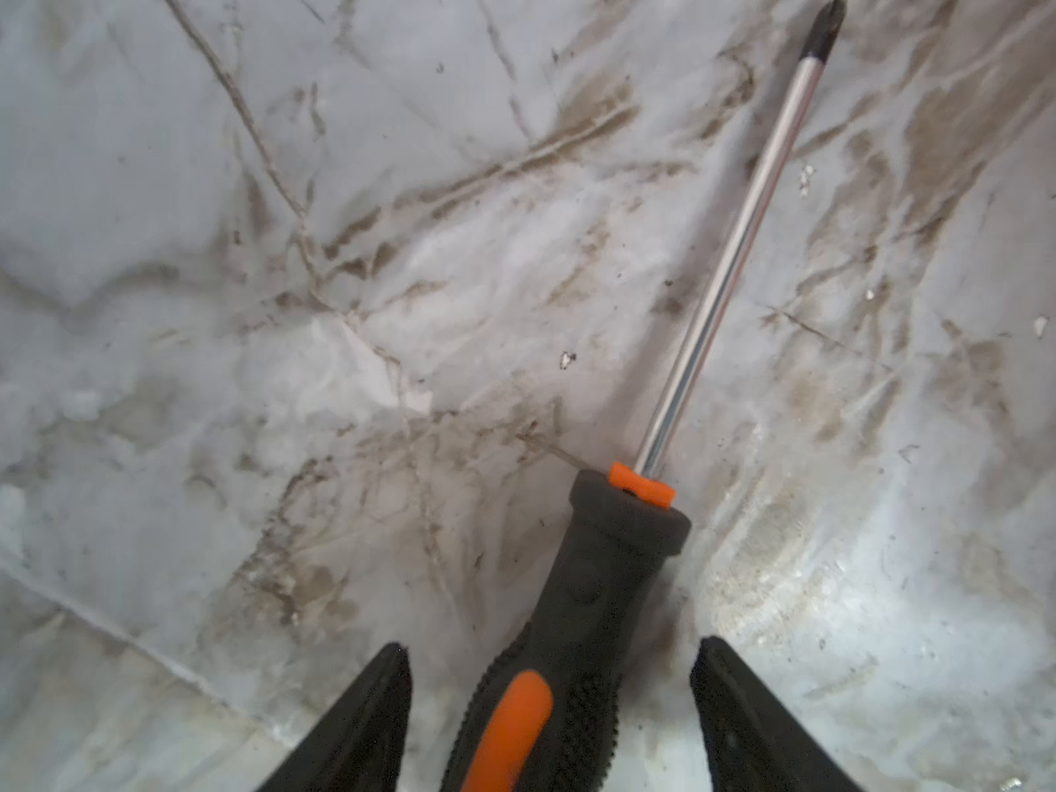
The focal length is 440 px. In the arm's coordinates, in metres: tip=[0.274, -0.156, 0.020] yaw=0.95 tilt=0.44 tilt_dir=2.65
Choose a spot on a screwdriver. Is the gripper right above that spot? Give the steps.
Screwdriver: at (611, 548)
Spot straight below the gripper: (549, 667)
Error right in the image ≈ 0.012 m
Error up in the image ≈ 0.027 m
Image right, in the arm's axes = (cos(yaw), sin(yaw)) = (cos(0.95), sin(0.95)) = (0.582, 0.813)
Image up, in the arm's axes = (-sin(yaw), cos(yaw)) = (-0.813, 0.582)
Move = error right × image right + error up × image up = 0.012 × (0.582, 0.813) + 0.027 × (-0.813, 0.582) = (-0.015, 0.025) m
Goal = tip + move = (0.274, -0.156) + (-0.015, 0.025) = (0.259, -0.131) m
Length of the move = √((-0.015)² + 0.025²) = 0.029 m
Lined up (within 0.02 m)? 0.029 ≥ 0.02, so no
